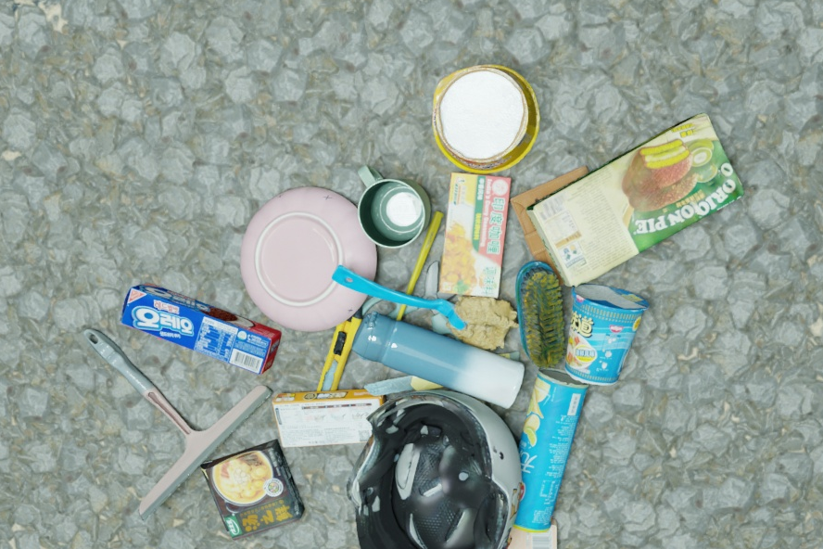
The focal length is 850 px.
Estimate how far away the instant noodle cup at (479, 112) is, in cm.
103.9
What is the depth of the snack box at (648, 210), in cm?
104.3
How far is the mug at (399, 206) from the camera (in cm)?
107.2
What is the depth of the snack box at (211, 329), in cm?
115.6
